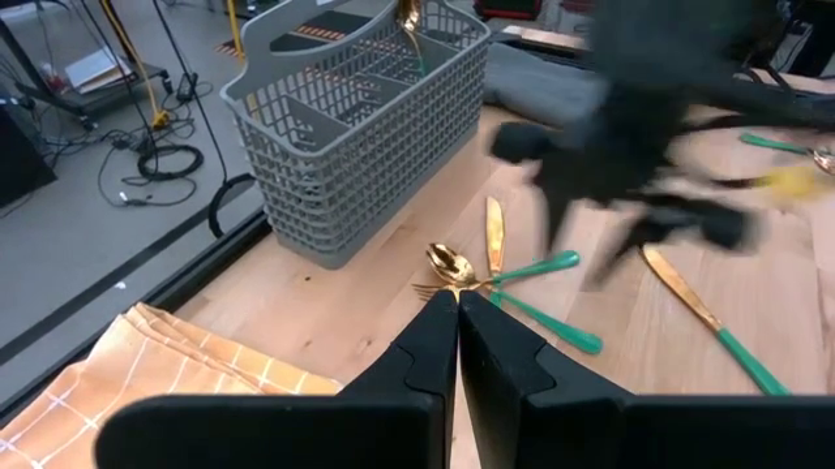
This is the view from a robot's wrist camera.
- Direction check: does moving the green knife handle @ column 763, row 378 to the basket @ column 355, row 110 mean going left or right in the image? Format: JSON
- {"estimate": "left"}
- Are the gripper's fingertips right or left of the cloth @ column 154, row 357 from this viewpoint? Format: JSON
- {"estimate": "right"}
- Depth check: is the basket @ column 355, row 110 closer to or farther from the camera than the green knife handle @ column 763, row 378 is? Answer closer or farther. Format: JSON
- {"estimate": "farther"}
